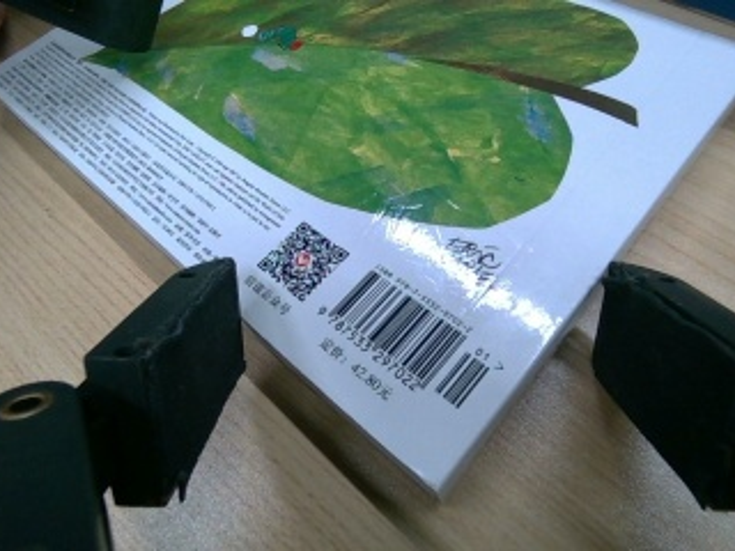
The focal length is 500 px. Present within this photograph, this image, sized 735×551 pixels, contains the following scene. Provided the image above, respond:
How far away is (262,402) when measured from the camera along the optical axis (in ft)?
0.355

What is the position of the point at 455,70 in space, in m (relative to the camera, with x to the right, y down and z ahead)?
(0.023, -0.054, 0.130)

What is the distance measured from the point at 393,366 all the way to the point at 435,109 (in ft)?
0.219

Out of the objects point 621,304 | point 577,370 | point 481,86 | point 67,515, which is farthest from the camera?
point 481,86

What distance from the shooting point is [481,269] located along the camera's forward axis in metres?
0.103

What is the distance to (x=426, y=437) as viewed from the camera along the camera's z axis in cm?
8.9

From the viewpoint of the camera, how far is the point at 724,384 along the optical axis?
0.062 m

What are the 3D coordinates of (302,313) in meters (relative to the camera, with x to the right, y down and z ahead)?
(-0.014, 0.008, 0.104)

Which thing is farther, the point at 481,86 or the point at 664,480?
the point at 481,86

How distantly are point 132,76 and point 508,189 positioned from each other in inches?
4.53

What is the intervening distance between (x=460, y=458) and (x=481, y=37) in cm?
10.9

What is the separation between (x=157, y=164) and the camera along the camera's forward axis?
0.131 m

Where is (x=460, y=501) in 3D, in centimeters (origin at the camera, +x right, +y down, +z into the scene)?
(1.8, 4.3, 9.5)

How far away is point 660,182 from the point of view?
10.8cm

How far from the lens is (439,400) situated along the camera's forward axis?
9.2 centimetres

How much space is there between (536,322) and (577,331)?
0.058 feet

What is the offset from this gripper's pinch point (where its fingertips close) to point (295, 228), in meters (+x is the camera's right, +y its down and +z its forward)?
(-0.028, -0.019, 0.002)

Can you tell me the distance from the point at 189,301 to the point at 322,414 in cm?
4.3

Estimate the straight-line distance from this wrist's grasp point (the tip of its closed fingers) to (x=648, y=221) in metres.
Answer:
0.061

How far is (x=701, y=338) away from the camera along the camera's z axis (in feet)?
0.215

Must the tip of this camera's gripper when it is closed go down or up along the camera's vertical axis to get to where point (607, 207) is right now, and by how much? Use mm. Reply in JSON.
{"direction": "up", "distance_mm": 23}

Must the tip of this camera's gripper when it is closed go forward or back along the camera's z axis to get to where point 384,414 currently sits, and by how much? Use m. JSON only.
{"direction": "back", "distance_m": 0.020}

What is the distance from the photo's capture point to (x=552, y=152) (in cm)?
11.4

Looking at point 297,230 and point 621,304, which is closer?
point 621,304

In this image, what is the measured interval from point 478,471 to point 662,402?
3.8 centimetres

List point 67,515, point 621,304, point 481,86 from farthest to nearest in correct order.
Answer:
point 481,86 → point 621,304 → point 67,515
